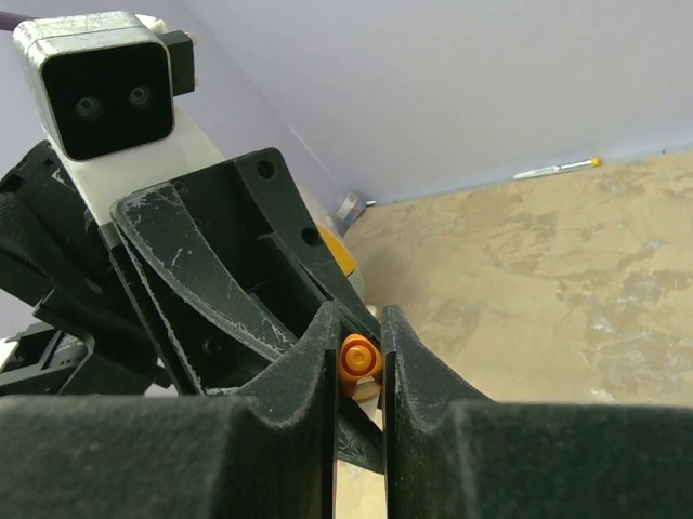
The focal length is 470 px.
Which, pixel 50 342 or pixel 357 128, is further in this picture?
pixel 357 128

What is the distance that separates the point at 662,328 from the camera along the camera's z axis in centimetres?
37.1

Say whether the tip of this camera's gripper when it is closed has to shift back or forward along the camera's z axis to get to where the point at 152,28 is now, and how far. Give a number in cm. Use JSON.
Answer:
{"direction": "forward", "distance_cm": 2.7}

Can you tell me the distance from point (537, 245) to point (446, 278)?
11.9 centimetres

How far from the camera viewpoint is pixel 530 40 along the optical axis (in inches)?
21.29

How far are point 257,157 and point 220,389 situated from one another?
0.086 metres

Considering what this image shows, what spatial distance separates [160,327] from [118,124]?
2.96 inches

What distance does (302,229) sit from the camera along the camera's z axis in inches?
6.82

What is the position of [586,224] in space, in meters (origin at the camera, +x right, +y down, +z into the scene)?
(0.260, -0.038, 0.495)

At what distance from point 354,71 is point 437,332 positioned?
1.383ft

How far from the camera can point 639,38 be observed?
47.9 centimetres

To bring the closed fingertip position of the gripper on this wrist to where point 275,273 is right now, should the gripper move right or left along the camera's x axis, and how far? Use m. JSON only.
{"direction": "left", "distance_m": 0.030}

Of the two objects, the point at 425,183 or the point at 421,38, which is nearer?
the point at 421,38

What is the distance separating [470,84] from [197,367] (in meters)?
0.585

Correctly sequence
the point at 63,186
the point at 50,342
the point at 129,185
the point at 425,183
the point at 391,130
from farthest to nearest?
the point at 425,183, the point at 391,130, the point at 50,342, the point at 63,186, the point at 129,185

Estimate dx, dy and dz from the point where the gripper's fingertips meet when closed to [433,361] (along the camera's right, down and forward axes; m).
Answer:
(0.013, 0.003, -0.053)

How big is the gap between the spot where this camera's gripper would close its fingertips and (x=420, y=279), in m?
0.479

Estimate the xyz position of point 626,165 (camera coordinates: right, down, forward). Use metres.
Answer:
(0.315, -0.106, 0.511)

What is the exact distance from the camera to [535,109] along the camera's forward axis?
61.0cm

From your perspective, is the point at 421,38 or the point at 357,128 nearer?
the point at 421,38

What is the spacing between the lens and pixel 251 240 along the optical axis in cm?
17.5

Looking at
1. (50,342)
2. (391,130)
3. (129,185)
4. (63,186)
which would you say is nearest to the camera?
(129,185)

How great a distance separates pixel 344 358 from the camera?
11.7 cm

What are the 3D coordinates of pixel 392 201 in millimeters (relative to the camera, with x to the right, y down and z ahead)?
(82, -102, 823)

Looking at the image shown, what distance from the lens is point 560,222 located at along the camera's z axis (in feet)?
1.709

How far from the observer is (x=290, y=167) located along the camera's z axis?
902 millimetres

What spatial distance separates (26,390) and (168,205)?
154 mm
